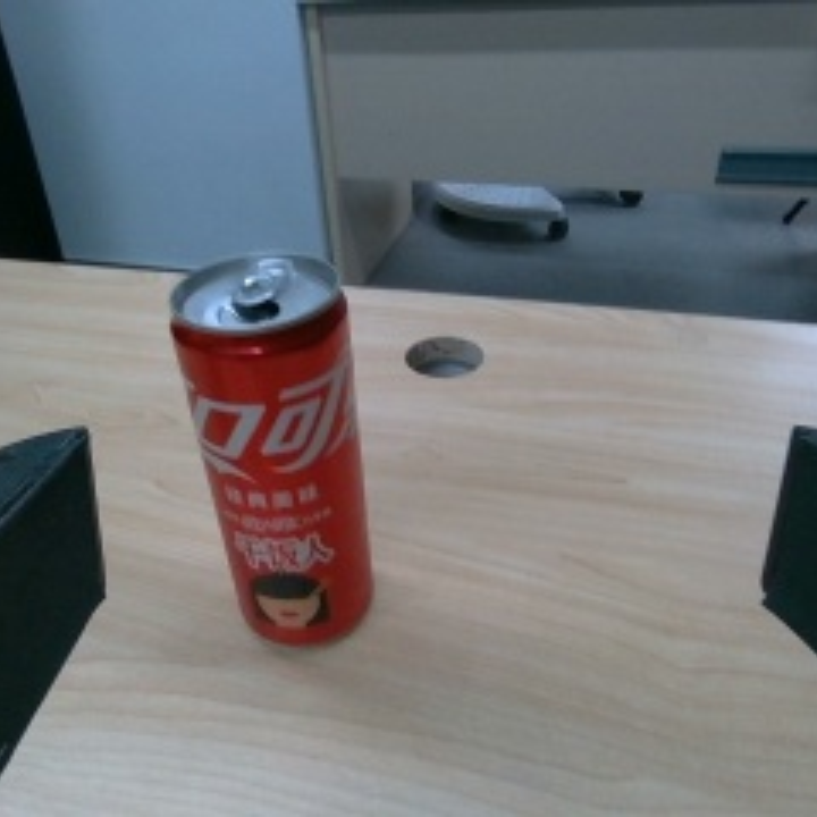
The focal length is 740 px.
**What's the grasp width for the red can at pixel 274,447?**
2.1 in.

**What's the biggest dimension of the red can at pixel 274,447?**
5.9 in.

